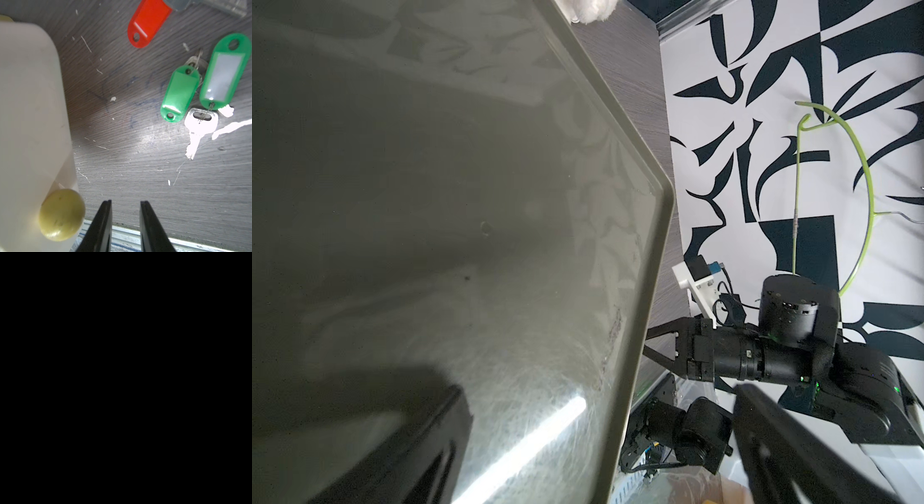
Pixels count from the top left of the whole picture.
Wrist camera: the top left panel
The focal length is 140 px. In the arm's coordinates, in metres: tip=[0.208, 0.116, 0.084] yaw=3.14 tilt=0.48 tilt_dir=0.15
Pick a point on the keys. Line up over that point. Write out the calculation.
Keys: pixel (199, 124)
Where the gripper would land: (162, 143)
Error right in the image ≈ 0.030 m
Error up in the image ≈ 0.030 m
Image right, in the arm's axes = (cos(yaw), sin(yaw)) = (cos(3.14), sin(3.14)) = (-1.000, 0.002)
Image up, in the arm's axes = (-sin(yaw), cos(yaw)) = (-0.002, -1.000)
Move = error right × image right + error up × image up = 0.030 × (-1.000, 0.002) + 0.030 × (-0.002, -1.000) = (-0.030, -0.030) m
Goal = tip + move = (0.208, 0.116) + (-0.030, -0.030) = (0.178, 0.086) m
Distance to move = √((-0.030)² + (-0.030)²) = 0.042 m
Lined up before the move (within 0.02 m)? 0.042 ≥ 0.02, so no
